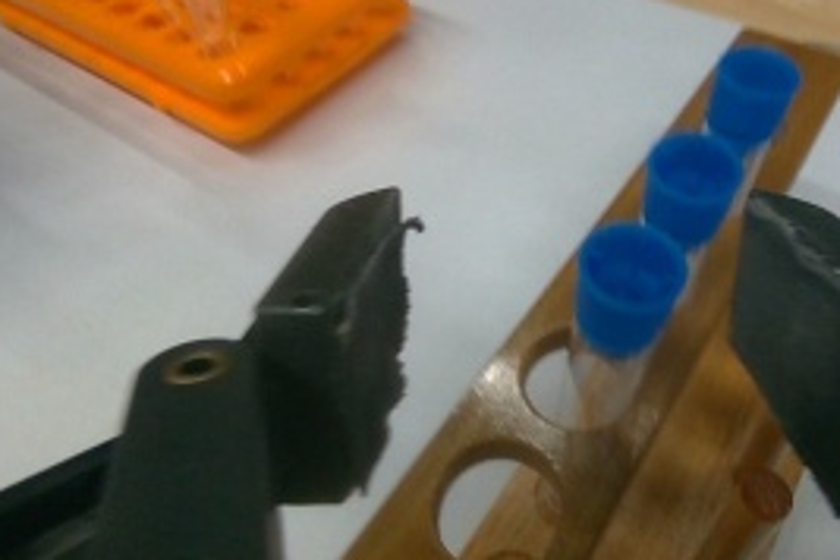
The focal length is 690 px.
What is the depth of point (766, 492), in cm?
12.8
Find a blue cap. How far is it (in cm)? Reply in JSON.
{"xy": [630, 259], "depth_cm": 10.5}
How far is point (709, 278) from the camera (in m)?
0.149
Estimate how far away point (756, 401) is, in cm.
20.3
